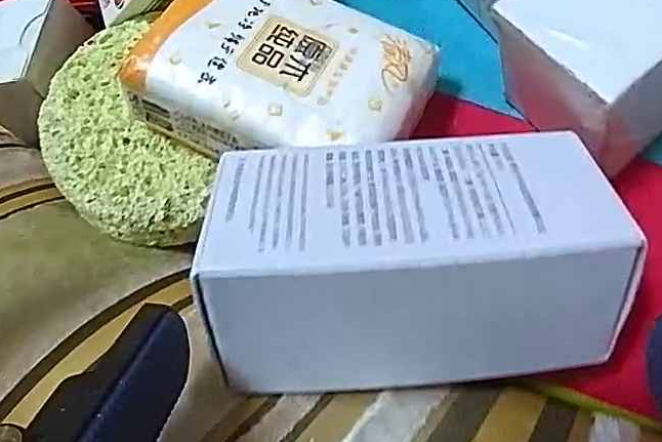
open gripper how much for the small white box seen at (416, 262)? 4.9 centimetres
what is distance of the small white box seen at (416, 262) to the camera 10.5 centimetres
